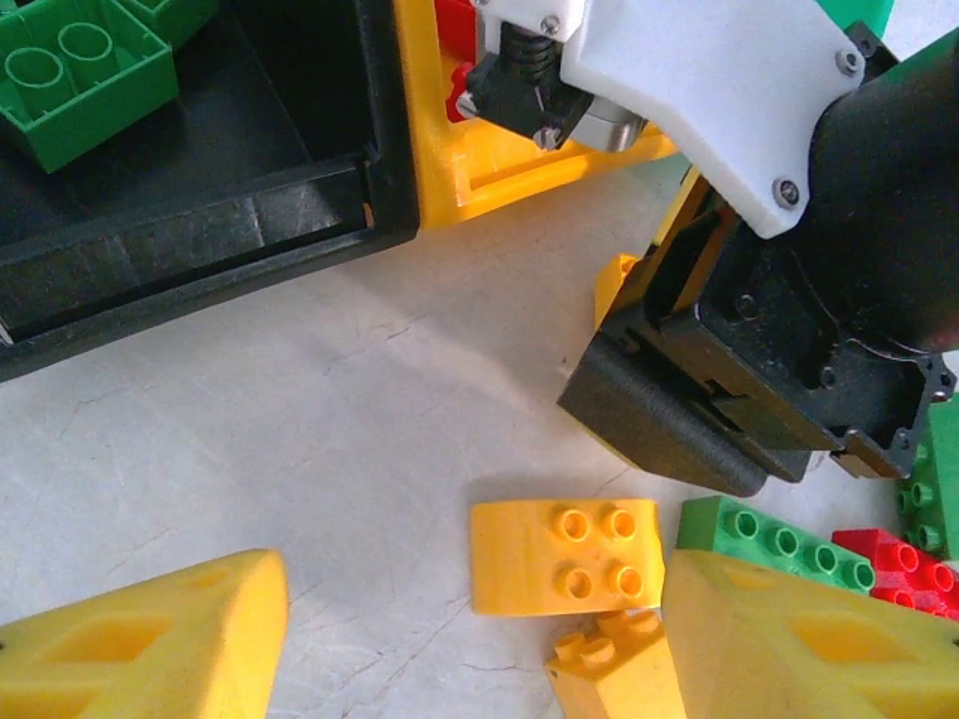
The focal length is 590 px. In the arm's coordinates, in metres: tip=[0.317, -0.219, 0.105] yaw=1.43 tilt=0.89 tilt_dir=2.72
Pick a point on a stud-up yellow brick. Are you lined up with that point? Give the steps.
Stud-up yellow brick: at (565, 556)
Where the gripper would land if it went straight down: (378, 593)
Gap right in the image: about 0.048 m
Gap up in the image: about 0.009 m
Image right, in the arm's axes = (cos(yaw), sin(yaw)) = (cos(1.43), sin(1.43)) = (0.140, 0.990)
Image up, in the arm's axes = (-sin(yaw), cos(yaw)) = (-0.990, 0.140)
Move = gap right * image right + gap up * image up = 0.048 * (0.140, 0.990) + 0.009 * (-0.990, 0.140) = (-0.002, 0.049) m
New position = tip + move = (0.317, -0.219) + (-0.002, 0.049) = (0.315, -0.170) m
Distance to move = sqrt((-0.002)^2 + 0.049^2) = 0.049 m
Lined up (within 0.02 m)? 0.049 >= 0.02, so no
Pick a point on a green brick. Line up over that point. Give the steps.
Green brick: at (68, 68)
Where the gripper would land if it went straight down: (378, 593)
Gap right in the image: about -0.099 m
Gap up in the image: about 0.134 m
Image right, in the arm's axes = (cos(yaw), sin(yaw)) = (cos(1.43), sin(1.43)) = (0.140, 0.990)
Image up, in the arm's axes = (-sin(yaw), cos(yaw)) = (-0.990, 0.140)
Move = gap right * image right + gap up * image up = -0.099 * (0.140, 0.990) + 0.134 * (-0.990, 0.140) = (-0.147, -0.079) m
New position = tip + move = (0.317, -0.219) + (-0.147, -0.079) = (0.170, -0.298) m
Distance to move = sqrt((-0.147)^2 + (-0.079)^2) = 0.167 m
Lined up to begin with (within 0.02 m)? 0.167 >= 0.02, so no
